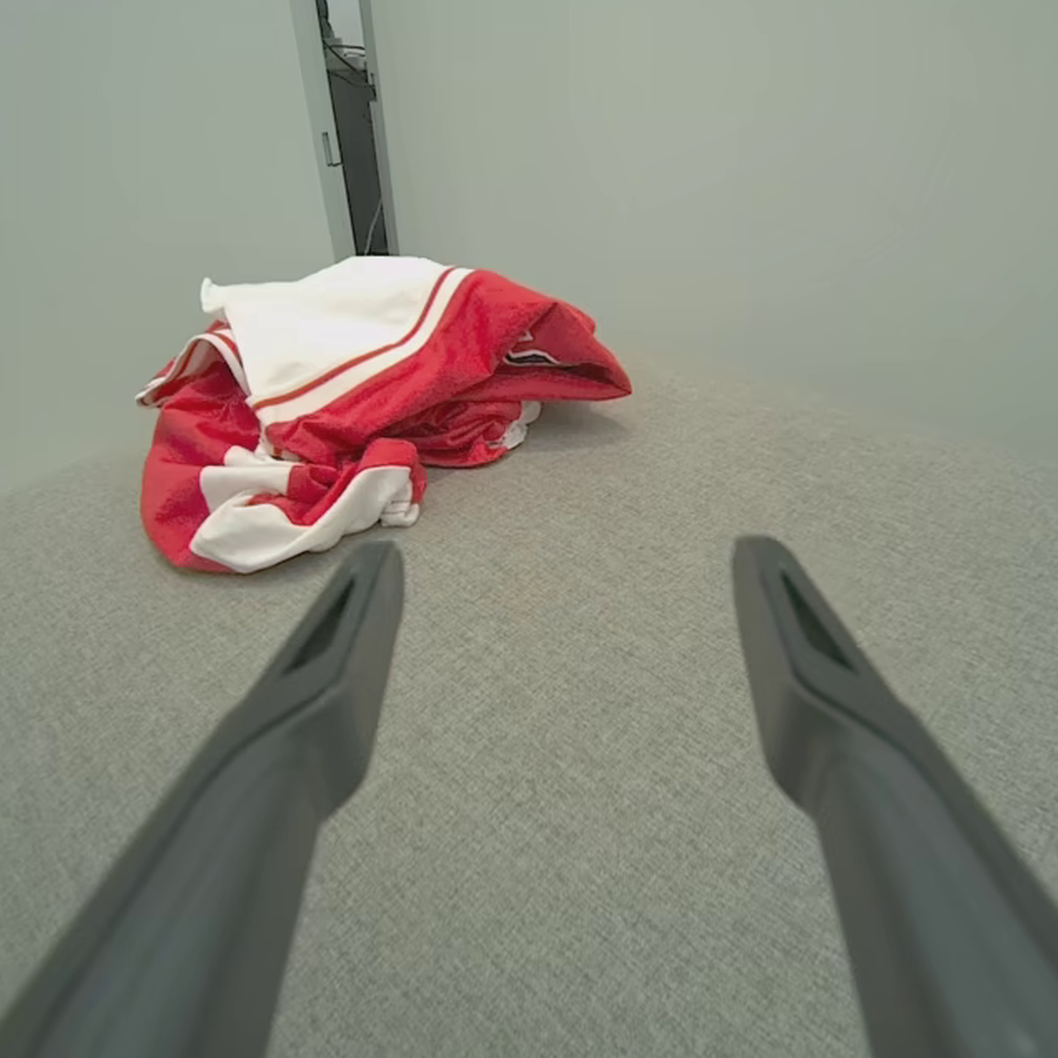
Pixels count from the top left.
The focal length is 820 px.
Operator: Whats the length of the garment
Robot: about 227 millimetres
